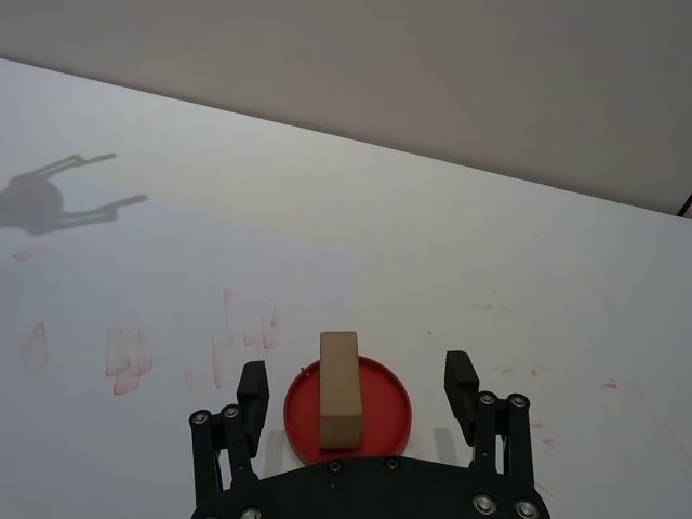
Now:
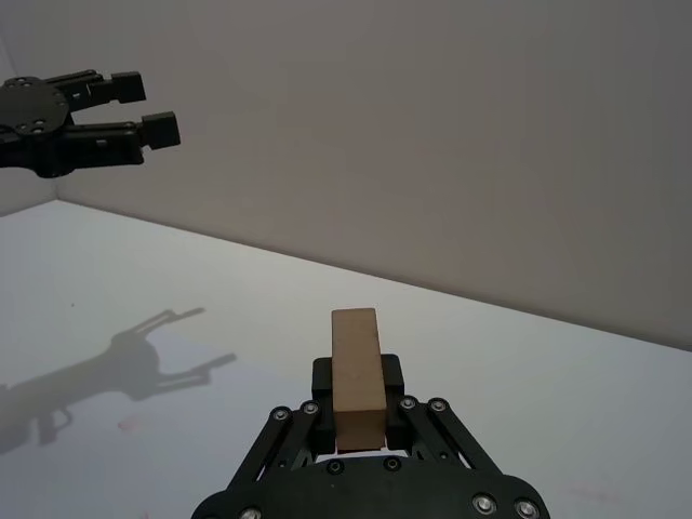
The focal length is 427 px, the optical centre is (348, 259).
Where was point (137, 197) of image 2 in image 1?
[37, 39]
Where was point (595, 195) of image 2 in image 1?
[530, 25]
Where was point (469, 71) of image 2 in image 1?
out of view
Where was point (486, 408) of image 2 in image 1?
[398, 240]
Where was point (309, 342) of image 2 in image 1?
[227, 184]
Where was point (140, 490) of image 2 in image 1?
[37, 310]
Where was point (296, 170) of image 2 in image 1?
[214, 0]
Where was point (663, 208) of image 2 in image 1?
[596, 40]
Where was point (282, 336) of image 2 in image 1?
[199, 179]
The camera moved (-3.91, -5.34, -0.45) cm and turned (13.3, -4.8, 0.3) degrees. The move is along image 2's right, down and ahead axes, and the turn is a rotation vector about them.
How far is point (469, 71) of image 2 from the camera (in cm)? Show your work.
Same point in image 1: out of view, so can't triangulate
Depth ~ 37.9 cm
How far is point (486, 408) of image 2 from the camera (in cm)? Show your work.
Same point in image 1: (398, 240)
Lens distortion: small
With the camera's turn undone = (398, 240) rotated by (-13.3, 4.8, -0.3) degrees = (436, 340)
Disparity in y = 340 - 408 = -68 px
Pixels from centre = 340 - 259 = 81 px
Depth = (focal length * move down - pixels from centre * move ahead) / disparity = (427 * (-5.34) - 81 * (-0.45)) / (-68) = (-2280.18 - (-36.45)) / (-68) = -2243.73 / (-68) = 33.0 cm
